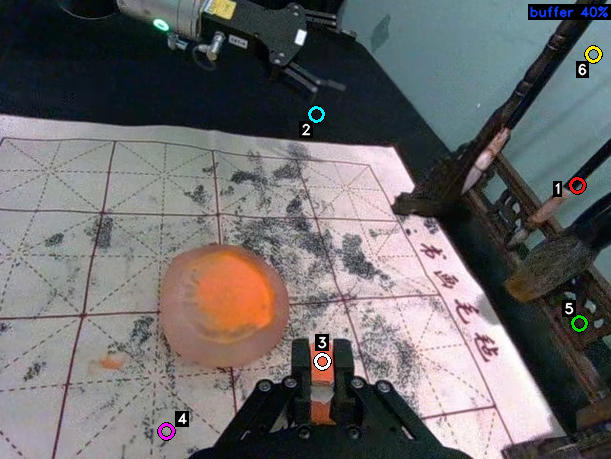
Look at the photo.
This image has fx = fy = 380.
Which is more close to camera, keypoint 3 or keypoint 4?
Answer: keypoint 3
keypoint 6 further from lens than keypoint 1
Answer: Yes.
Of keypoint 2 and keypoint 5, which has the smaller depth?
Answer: keypoint 5
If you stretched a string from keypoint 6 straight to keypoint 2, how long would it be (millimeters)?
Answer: 320
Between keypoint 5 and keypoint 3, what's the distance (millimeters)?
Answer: 224
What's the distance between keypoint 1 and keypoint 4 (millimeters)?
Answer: 323
